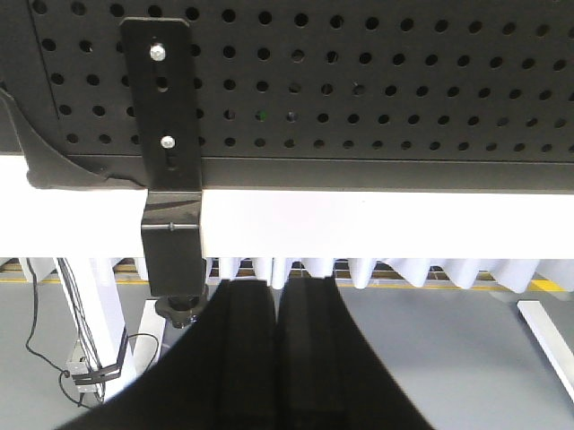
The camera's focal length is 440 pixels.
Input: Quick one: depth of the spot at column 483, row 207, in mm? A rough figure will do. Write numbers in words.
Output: two hundred sixty-five millimetres
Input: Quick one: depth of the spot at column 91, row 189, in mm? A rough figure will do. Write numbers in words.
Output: two hundred fifty-two millimetres
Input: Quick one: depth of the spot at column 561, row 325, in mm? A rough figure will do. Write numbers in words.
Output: one thousand two hundred eighty millimetres
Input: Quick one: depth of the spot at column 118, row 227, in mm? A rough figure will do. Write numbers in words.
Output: two hundred forty-four millimetres
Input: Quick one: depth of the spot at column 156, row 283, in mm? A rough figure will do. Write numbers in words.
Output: two hundred fifty-three millimetres
